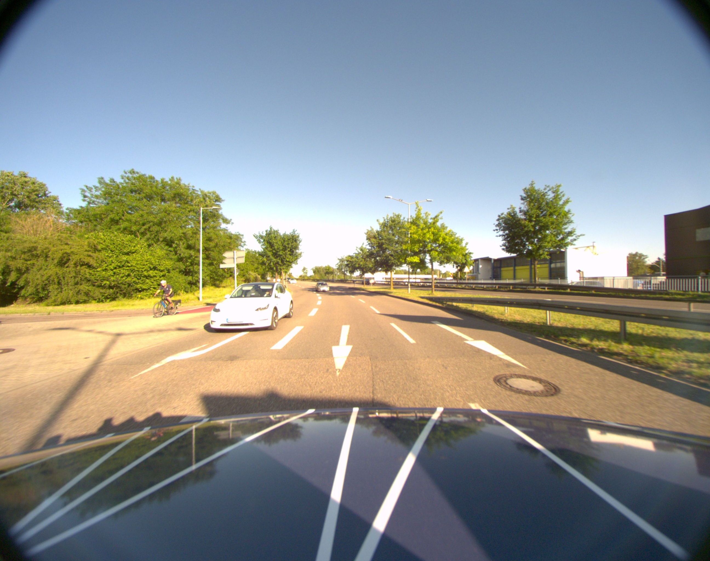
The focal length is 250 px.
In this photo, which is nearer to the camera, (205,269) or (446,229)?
(446,229)

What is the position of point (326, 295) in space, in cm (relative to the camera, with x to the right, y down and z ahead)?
(-348, 141, 2920)

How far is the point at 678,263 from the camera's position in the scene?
21.4 m

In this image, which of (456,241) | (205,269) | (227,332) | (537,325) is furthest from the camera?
(205,269)

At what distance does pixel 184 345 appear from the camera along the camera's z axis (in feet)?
22.8

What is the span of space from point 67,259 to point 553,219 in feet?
135

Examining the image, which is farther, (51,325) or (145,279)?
(145,279)

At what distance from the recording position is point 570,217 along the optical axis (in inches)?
873

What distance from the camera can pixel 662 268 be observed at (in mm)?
22331

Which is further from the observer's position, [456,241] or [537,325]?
[456,241]

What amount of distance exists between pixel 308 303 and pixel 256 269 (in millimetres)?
55473

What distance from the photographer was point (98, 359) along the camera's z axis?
569 cm

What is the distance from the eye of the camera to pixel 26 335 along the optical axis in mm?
8384

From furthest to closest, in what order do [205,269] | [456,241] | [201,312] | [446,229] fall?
1. [205,269]
2. [446,229]
3. [456,241]
4. [201,312]

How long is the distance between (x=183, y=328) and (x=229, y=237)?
3097cm

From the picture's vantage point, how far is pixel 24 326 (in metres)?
10.3

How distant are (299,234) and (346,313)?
1982 cm

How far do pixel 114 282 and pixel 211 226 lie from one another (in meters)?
17.1

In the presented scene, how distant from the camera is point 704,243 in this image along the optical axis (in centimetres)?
2002

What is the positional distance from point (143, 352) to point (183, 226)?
26304mm

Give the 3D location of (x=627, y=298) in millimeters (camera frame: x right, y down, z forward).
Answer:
(16584, 947, 15230)

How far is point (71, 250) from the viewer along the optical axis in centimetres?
1779

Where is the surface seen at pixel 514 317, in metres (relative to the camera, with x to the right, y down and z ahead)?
(6.02, 1.32, 9.47)
